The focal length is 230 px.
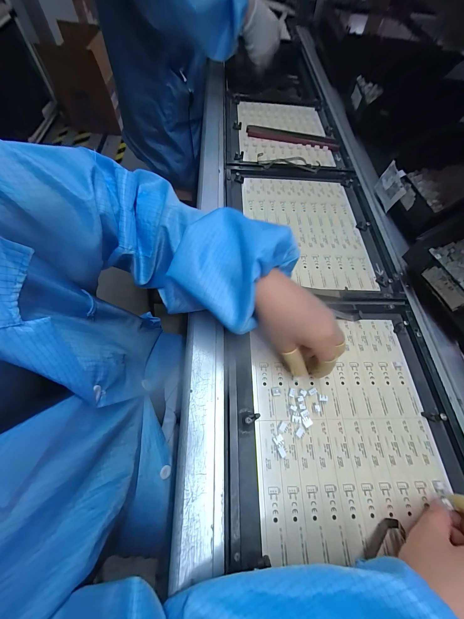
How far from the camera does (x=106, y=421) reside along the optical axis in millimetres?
270

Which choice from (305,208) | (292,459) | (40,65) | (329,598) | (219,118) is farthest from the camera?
(40,65)

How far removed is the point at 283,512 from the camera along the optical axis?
0.24 meters

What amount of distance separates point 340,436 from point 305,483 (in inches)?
2.53

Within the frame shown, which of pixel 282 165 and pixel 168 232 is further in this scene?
pixel 282 165

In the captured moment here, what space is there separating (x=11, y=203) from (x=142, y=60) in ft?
2.38

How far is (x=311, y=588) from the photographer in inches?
6.48

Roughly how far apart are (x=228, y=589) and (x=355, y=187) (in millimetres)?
604

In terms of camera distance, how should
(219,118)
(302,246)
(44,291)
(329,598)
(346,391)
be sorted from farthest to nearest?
(219,118) > (302,246) > (346,391) > (44,291) > (329,598)

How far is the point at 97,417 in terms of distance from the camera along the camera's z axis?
0.838 feet

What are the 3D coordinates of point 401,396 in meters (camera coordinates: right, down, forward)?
(0.212, 0.110, 0.292)

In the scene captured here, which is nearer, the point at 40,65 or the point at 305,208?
the point at 305,208

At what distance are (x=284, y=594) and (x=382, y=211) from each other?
20.89 inches

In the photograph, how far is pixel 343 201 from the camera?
17.94 inches

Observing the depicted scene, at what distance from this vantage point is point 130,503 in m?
0.36

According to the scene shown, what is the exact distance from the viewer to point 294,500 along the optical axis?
241mm

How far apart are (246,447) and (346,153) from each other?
0.60 metres

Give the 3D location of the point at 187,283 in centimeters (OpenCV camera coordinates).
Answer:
(-4.6, -2.7, 23.9)

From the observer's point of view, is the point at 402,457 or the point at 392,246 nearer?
the point at 402,457

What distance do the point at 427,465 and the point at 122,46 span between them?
1034 mm

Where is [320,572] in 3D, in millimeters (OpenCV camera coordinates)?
(64, 190, 168)

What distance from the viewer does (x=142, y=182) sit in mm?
291

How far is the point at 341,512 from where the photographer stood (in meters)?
0.24
